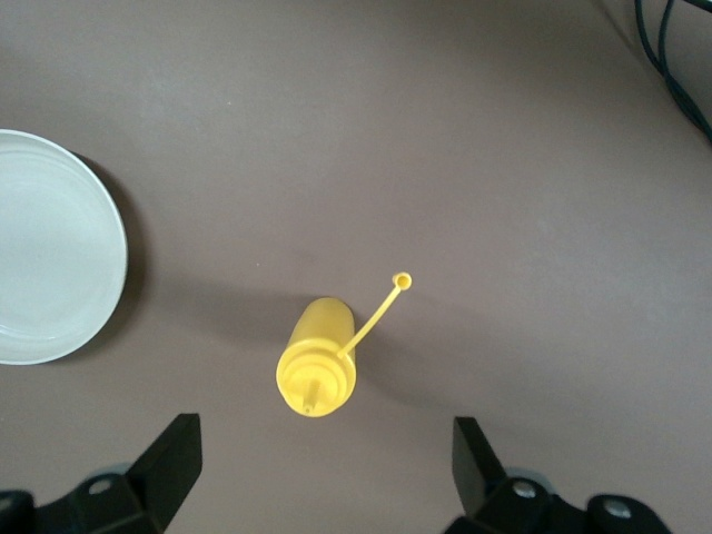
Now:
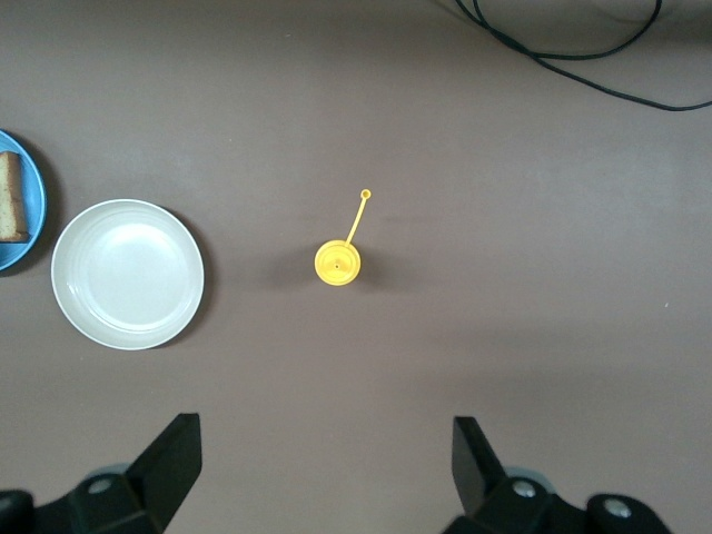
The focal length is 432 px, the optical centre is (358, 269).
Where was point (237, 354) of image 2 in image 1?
[141, 407]
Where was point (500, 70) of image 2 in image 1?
[653, 140]
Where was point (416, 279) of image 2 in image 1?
[425, 392]
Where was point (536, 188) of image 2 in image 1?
[639, 324]
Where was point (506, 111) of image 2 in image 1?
[640, 202]
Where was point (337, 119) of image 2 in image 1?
[395, 128]
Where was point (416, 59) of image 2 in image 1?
[541, 81]
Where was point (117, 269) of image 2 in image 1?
[3, 233]
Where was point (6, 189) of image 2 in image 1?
out of view
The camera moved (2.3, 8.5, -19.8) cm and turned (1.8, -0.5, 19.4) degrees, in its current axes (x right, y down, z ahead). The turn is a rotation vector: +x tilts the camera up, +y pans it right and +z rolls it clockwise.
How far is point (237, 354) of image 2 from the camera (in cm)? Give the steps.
In image 1: (141, 407)
Lens distortion: small
Without the rotation = (141, 407) rotated by (-1.8, 0.5, -19.4) degrees = (204, 486)
Shift in y = 486 - 354 = 132 px
Pixels from centre = 486 - 269 = 217 px
Depth = (focal length * move down - pixels from centre * move ahead) / shift = (432 * 8.5 - 217 * (-19.8)) / 132 = (3672 - (-4296.6)) / 132 = 7968.6 / 132 = 60.4 cm
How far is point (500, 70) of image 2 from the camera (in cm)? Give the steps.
In image 1: (653, 140)
Lens distortion: small
Without the rotation = (653, 140) rotated by (-1.8, 0.5, -19.4) degrees = (598, 63)
Shift in x = 598 - 500 = 98 px
Pixels from centre = 598 - 358 = 240 px
Depth = (focal length * move right - pixels from centre * move ahead) / shift = (432 * 2.3 - 240 * (-19.8)) / 98 = (993.6 - (-4752)) / 98 = 5745.6 / 98 = 58.6 cm
